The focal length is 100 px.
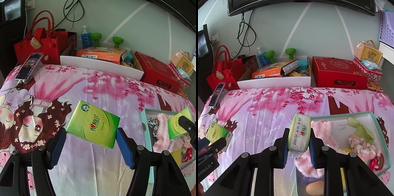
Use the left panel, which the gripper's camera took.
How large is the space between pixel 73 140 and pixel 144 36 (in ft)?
2.494

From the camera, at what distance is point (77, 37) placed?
1.921 feet

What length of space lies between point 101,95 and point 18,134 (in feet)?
0.948

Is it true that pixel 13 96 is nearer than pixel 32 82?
Yes

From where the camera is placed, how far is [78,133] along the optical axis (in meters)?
0.105

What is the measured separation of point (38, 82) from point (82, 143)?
273 millimetres

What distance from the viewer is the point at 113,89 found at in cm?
35.5

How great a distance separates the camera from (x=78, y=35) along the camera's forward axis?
0.578 meters

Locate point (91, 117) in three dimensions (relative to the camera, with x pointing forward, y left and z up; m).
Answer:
(0.118, 0.008, -0.025)

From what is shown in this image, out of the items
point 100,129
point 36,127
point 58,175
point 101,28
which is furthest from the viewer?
point 101,28

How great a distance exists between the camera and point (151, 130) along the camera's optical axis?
25.0 cm

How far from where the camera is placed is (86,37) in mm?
538

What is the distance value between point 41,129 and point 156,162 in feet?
0.827

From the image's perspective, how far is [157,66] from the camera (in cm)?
53.2

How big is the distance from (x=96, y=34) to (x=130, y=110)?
19.79 inches

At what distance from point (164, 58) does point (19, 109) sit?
979 millimetres

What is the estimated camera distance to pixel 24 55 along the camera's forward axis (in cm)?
37.7

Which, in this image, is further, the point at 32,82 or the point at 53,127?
the point at 32,82

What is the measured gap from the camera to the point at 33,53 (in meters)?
0.351

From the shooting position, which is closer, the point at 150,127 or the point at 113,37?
the point at 150,127

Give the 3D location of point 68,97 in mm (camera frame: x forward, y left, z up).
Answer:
(293, 92, 3)

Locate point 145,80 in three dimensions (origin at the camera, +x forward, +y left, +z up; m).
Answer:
(0.495, -0.274, 0.104)

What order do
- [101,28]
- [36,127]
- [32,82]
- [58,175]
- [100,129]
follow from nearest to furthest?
[100,129] → [58,175] → [36,127] → [32,82] → [101,28]
